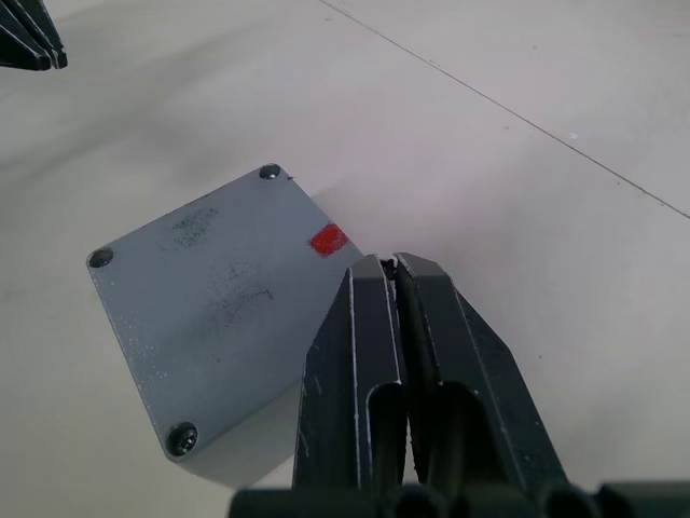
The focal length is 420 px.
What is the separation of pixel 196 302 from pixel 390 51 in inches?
10.03

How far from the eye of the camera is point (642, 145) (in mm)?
228

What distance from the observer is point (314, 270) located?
0.118 metres

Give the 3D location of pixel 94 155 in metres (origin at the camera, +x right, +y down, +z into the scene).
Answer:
(-0.146, -0.056, 0.245)

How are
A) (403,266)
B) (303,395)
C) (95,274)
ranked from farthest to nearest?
(95,274), (403,266), (303,395)

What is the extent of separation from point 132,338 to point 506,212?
0.166m

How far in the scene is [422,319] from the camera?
0.070 m

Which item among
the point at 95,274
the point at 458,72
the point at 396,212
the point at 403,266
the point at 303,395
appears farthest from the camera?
the point at 458,72

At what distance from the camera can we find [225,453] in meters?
0.105

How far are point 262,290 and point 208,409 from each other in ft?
0.107

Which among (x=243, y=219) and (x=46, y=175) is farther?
(x=46, y=175)

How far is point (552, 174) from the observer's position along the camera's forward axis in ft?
0.714

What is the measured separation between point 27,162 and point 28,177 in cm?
1.5

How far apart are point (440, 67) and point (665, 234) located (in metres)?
0.172

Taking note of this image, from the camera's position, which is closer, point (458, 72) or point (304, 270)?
point (304, 270)

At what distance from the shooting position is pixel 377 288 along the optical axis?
7.9cm

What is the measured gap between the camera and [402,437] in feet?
0.208

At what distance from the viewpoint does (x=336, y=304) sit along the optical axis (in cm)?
8.3

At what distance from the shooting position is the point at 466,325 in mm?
68

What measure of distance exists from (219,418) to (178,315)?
0.031 m

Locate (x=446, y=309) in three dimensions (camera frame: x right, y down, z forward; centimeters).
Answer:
(1.7, 0.9, 7.1)

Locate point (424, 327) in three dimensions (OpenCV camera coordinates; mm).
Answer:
(12, 12, 68)

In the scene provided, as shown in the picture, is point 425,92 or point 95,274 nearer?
point 95,274
